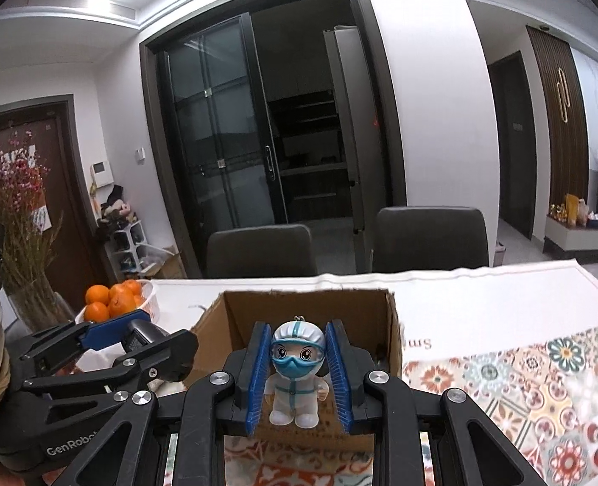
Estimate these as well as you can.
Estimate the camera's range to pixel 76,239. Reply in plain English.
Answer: From the viewpoint of this photo, pixel 76,239 is 145 centimeters away.
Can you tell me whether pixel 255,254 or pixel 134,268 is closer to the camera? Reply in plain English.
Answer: Comparing pixel 255,254 and pixel 134,268, the smaller distance from the camera belongs to pixel 255,254.
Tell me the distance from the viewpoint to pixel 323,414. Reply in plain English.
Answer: Pixel 323,414 appears at a camera distance of 20 centimeters.
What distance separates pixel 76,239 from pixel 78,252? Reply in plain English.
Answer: From pixel 76,239 to pixel 78,252 it is 10 centimeters.
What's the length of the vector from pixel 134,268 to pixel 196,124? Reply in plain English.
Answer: Measured point to point, pixel 134,268 and pixel 196,124 are 114 centimeters apart.
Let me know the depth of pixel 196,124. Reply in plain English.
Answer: The camera depth at pixel 196,124 is 153 centimeters.
